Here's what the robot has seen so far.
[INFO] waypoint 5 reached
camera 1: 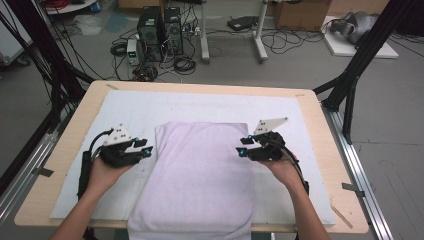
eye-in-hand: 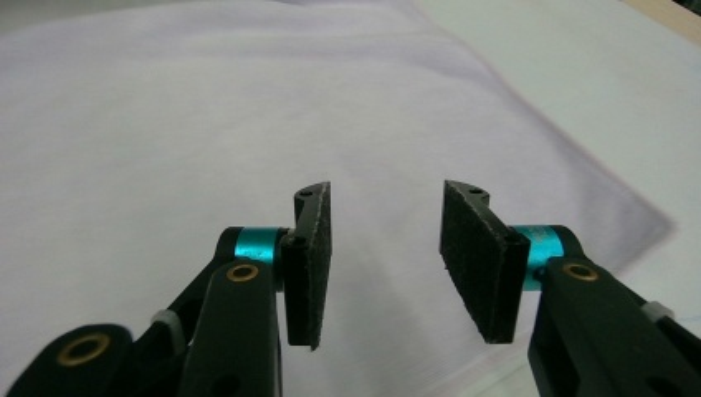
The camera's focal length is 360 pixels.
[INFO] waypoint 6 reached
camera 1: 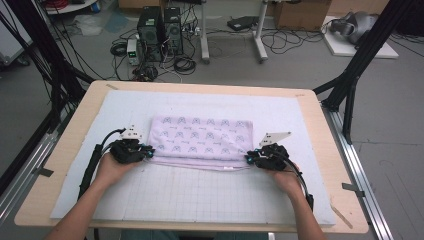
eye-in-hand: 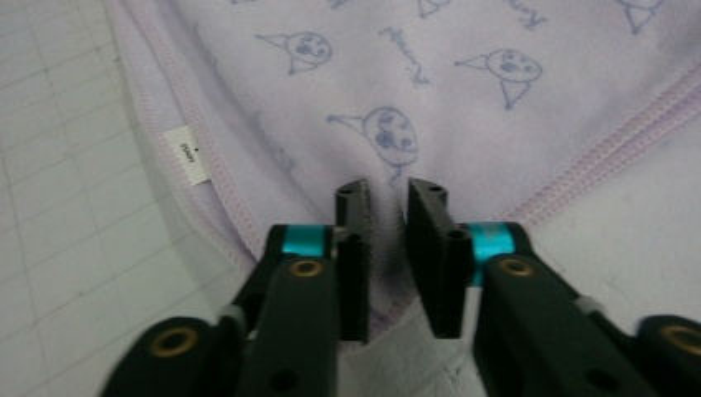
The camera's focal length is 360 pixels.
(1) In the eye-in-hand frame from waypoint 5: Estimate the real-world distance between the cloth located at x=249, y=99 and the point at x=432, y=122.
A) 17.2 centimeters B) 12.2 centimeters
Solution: B
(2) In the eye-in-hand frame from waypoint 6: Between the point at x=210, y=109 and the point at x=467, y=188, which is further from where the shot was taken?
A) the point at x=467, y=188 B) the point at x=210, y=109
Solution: B
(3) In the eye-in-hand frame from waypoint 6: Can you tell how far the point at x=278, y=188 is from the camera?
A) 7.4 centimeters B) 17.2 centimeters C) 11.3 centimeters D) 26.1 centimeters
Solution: C
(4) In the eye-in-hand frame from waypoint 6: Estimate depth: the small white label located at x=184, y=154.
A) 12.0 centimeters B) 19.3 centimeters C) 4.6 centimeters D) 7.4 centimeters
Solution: A
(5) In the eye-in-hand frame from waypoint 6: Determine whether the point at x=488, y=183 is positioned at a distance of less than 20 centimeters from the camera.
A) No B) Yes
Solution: B
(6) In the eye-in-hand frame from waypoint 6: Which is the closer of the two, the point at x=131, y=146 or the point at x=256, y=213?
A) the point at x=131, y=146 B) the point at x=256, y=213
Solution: B
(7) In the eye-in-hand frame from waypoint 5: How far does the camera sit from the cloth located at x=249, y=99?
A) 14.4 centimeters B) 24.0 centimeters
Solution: B
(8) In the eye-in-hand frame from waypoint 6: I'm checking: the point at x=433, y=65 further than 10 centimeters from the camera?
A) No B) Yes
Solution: B
